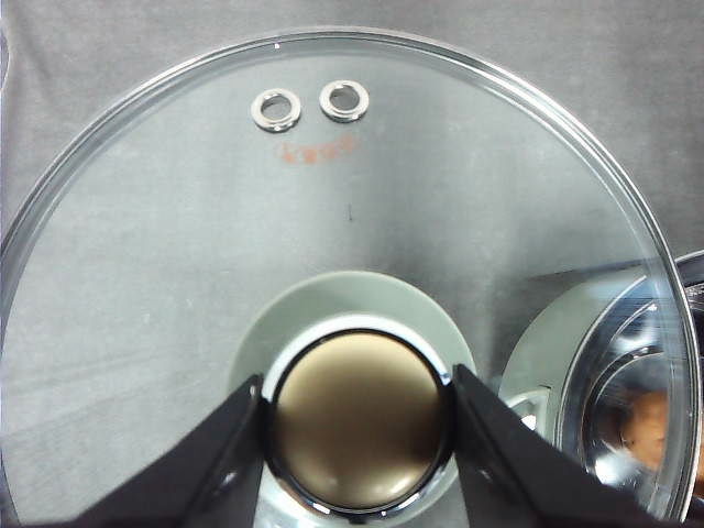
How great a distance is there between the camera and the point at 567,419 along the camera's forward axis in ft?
0.937

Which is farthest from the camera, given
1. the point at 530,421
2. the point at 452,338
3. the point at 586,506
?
the point at 530,421

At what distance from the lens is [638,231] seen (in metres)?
0.184

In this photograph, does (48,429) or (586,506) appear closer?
(586,506)

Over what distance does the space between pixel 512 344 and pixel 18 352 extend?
41.3cm

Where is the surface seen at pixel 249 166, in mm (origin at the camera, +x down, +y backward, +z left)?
(-88, -456, 107)

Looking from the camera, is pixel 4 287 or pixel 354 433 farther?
pixel 4 287

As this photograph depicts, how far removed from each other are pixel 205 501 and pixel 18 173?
0.492 m

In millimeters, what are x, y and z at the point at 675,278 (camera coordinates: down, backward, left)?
(6, -184, -113)

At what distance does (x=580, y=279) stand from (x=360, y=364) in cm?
36.4

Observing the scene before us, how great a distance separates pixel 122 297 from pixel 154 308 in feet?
0.097

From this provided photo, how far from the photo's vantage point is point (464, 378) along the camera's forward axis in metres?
0.116

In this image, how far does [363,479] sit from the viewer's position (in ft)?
0.362

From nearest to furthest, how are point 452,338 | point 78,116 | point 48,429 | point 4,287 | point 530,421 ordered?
point 4,287 → point 452,338 → point 530,421 → point 48,429 → point 78,116

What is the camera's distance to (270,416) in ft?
0.366

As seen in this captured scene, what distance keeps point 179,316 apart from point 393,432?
0.356 m

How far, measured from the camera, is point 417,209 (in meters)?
0.444

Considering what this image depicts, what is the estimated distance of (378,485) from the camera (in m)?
0.110

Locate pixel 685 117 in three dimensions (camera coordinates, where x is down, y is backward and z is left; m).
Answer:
(-0.132, -0.454, -0.289)

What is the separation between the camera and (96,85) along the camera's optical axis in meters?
0.476

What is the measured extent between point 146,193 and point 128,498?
42.1 centimetres

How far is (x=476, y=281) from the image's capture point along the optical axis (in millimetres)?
429

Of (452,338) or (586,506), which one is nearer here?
(586,506)
